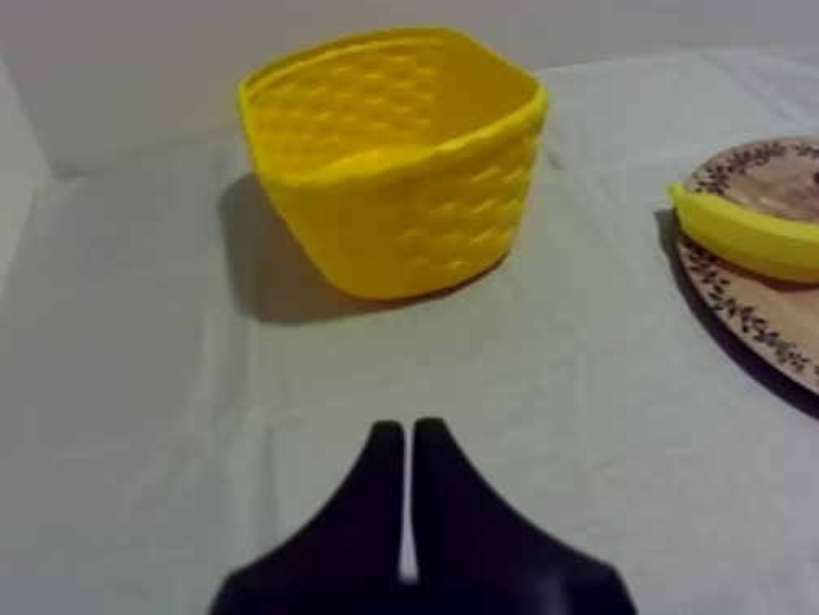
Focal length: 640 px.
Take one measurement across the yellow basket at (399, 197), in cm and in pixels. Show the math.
Actual size ≈ 17.2 cm
Opposite edges: (265, 194), (541, 130)
Size in the image = √((541 - 265)² + (194 - 130)²) = 283 px
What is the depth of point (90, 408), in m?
0.396
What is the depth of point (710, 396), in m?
0.324
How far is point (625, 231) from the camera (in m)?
0.440
